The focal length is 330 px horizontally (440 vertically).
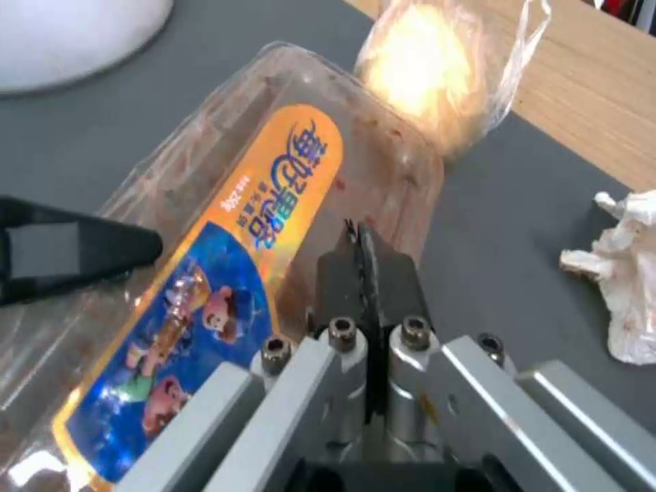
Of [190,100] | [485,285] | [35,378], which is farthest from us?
[190,100]

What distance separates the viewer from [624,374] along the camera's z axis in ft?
0.48

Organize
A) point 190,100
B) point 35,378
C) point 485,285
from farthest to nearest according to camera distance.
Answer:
point 190,100 > point 485,285 > point 35,378

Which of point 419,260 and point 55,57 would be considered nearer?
point 419,260

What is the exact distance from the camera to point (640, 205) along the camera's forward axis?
144mm

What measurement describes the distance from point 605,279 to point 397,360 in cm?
14.2

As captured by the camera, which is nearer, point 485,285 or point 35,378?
point 35,378

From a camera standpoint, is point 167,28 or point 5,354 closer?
point 5,354

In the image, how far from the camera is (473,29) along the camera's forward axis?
0.608 feet

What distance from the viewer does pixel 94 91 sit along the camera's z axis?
0.664ft

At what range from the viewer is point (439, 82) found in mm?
180

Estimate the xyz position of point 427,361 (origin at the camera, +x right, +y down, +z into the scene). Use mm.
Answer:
(25, 23, 85)

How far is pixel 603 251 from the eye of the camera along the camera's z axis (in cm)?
16.4

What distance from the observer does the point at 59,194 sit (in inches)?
6.54

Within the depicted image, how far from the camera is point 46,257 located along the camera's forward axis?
0.13m

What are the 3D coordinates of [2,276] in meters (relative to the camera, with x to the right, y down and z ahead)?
(-0.127, 0.009, 0.128)

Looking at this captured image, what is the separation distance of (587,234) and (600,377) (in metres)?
0.07

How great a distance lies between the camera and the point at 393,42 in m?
0.18

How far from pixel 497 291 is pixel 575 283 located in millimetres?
44

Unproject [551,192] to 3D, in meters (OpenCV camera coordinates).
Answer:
(0.132, -0.023, 0.195)

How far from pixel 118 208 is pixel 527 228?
0.21 metres

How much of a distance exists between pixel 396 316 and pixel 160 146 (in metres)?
0.15

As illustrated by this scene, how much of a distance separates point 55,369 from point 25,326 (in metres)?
0.03
